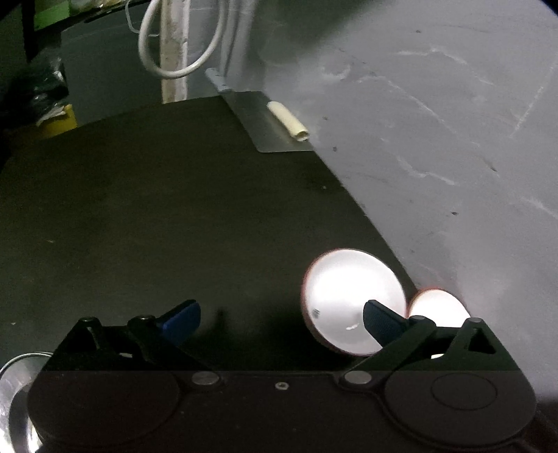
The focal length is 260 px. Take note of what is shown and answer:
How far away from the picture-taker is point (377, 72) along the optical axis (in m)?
0.206

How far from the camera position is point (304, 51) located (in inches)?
11.07

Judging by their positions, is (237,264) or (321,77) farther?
(321,77)

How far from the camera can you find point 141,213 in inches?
8.99

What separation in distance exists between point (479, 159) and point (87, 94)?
111.5 cm

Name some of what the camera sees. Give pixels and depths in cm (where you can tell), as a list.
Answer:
- cream roll (288,120): 33.8 cm
- steel plate (17,383)
- smaller bowl (352,300): 19.0 cm
- grey wall (436,139): 18.2 cm

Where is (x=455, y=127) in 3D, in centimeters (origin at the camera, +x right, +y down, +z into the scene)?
(13.9, -9.0, 16.1)

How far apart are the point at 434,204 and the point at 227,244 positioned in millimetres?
190

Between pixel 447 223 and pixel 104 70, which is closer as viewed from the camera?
pixel 447 223

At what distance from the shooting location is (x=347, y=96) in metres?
0.253

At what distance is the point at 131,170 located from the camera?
0.843 feet

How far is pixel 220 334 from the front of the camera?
0.600 ft

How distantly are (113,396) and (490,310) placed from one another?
258 mm

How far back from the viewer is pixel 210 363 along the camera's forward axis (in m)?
0.169

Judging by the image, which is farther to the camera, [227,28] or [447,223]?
[227,28]

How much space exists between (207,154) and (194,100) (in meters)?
0.153

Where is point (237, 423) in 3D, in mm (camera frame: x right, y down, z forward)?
(-9, 37, 42)

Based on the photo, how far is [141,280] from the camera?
0.630 feet
